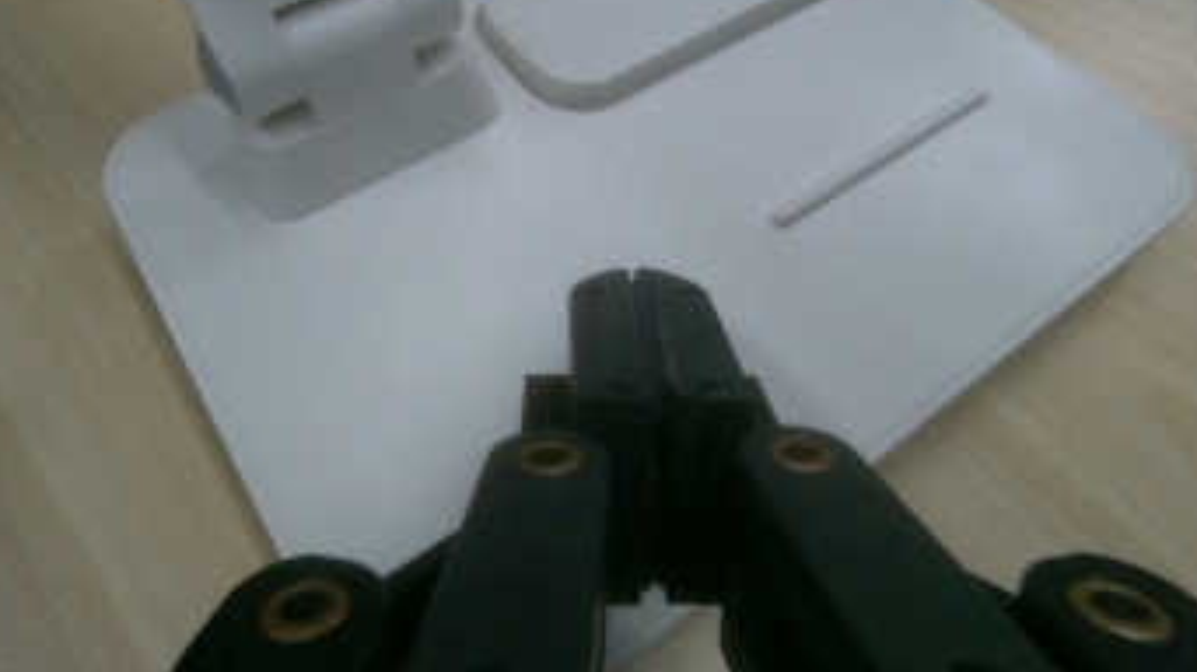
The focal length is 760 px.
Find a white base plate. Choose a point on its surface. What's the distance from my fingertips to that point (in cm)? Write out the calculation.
Where the fingertips would meet: pixel (622, 328), depth ~ 11.2 cm
White base plate: pixel (365, 320), depth ~ 11.9 cm
Forward = object depth - fingertip depth = 11.9 - 11.2 = 0.7 cm
Right of the fingertips ~ -3.9 cm
Down from the fingertips ~ -0.1 cm
Distance = sqrt(forward**2 + right**2 + down**2) = sqrt(0.7**2 + (-3.9)**2 + (-0.1)**2) = 4.0 cm
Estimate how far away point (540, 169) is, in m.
0.13
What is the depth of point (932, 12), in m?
0.16
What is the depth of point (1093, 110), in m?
0.14
